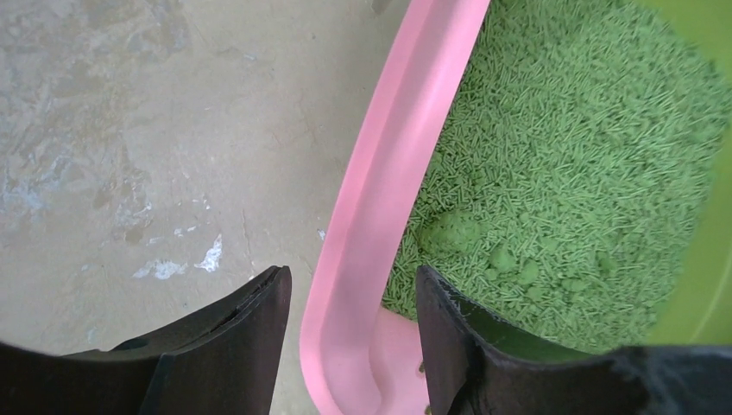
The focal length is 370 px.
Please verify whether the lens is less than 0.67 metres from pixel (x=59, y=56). Yes
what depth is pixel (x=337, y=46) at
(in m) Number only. 0.294
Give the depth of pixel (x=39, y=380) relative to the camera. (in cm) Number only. 3.8
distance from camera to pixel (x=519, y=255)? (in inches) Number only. 10.8
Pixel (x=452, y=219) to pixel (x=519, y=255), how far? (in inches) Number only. 2.3
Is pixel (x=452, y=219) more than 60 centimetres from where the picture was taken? No
